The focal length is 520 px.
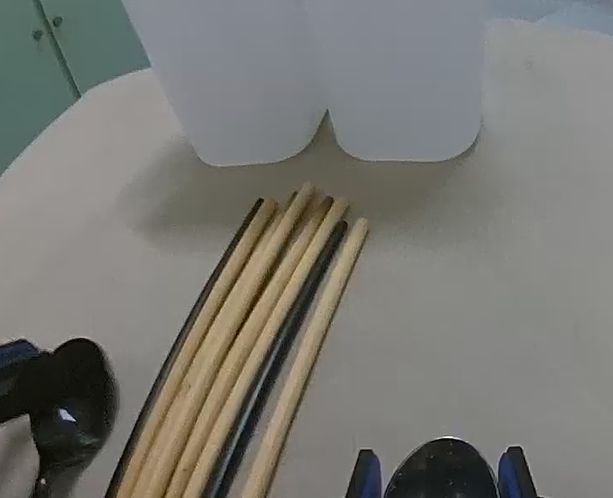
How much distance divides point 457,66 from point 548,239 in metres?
0.074

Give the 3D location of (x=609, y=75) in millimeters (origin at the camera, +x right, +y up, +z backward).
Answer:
(158, 103, -240)

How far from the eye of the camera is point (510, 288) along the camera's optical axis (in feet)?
0.518

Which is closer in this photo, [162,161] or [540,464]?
[540,464]

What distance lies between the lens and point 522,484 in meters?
0.088

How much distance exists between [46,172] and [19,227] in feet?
0.195

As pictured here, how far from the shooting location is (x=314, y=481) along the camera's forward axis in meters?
0.131

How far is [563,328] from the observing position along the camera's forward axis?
0.465 feet

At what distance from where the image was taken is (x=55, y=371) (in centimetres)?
15.3

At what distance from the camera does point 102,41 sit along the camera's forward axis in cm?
132.1

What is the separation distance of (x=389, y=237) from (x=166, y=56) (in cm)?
12.3

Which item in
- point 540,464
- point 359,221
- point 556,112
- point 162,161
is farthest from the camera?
point 162,161

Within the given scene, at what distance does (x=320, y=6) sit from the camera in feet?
0.574

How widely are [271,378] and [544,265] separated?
97mm

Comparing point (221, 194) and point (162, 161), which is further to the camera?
point (162, 161)

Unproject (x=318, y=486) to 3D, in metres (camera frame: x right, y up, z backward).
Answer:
(0.001, -0.063, -0.130)

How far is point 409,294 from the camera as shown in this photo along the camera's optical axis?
168mm

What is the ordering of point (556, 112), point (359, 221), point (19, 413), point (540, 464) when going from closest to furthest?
point (540, 464) < point (19, 413) < point (359, 221) < point (556, 112)

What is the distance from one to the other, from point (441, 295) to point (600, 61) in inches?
7.75

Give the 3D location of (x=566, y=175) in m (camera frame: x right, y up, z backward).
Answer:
(0.102, 0.033, -0.190)

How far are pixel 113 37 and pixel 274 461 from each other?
1.487 meters

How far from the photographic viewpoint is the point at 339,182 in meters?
0.221

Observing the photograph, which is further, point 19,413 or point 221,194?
point 221,194
